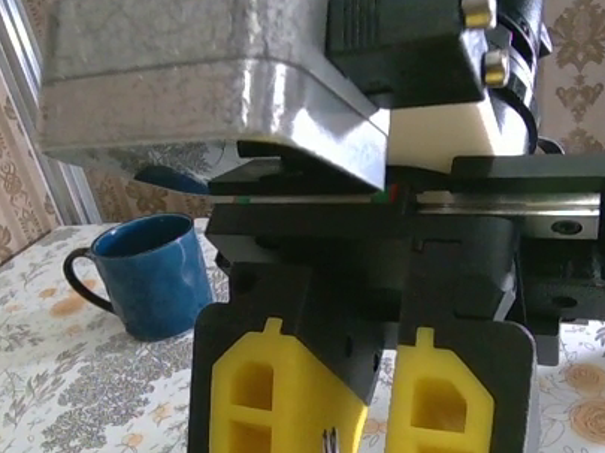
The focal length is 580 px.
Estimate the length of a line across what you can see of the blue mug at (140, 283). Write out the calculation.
Real size ≈ 11.1 cm
Edges: (121, 225), (159, 340)
Size in pixels = sqrt((159 - 121)^2 + (340 - 225)^2) = 121 px
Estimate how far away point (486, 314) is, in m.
0.110
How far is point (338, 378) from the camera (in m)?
0.145
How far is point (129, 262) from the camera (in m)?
0.457
